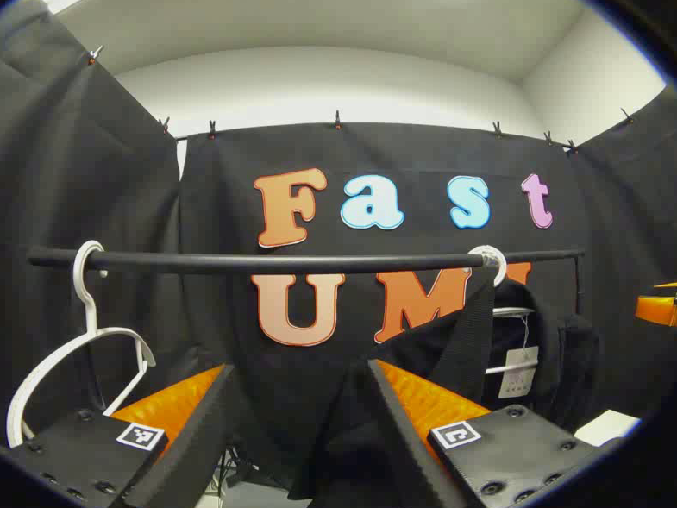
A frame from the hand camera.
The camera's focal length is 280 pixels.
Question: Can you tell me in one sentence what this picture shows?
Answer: A wide-angle view from a two-fingered gripper shows white hangers on a black rail, one holding a dark garment, in front of black curtains decorated with colorful letters.

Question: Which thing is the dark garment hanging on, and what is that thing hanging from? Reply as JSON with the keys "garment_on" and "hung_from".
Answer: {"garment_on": "white hanger", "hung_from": "black rail"}

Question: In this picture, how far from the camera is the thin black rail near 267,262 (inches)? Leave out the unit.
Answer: 9

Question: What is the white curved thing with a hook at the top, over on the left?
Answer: A clothes hanger

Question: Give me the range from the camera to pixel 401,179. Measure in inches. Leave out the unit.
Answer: 42

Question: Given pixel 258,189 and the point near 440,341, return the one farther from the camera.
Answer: pixel 258,189

